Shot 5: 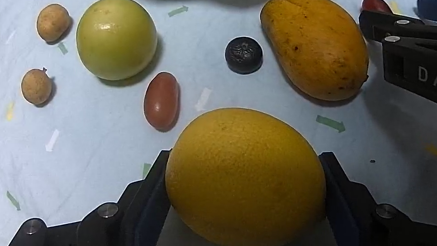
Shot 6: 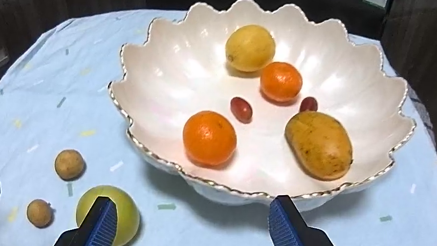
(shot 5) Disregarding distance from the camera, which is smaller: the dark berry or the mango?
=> the dark berry
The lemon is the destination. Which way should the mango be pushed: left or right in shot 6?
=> left
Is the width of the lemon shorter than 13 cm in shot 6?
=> yep
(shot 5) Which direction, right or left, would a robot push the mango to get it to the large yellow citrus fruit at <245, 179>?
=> left
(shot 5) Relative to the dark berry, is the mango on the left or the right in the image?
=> right
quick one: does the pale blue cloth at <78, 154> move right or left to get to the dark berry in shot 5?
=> right
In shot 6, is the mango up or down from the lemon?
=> down
